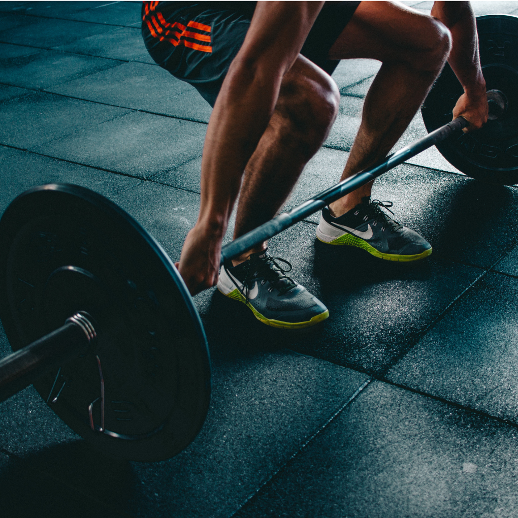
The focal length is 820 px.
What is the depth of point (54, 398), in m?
1.322
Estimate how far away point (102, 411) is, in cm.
128.0
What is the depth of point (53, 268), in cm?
126.6
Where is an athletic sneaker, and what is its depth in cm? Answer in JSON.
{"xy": [372, 232], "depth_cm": 179.3}
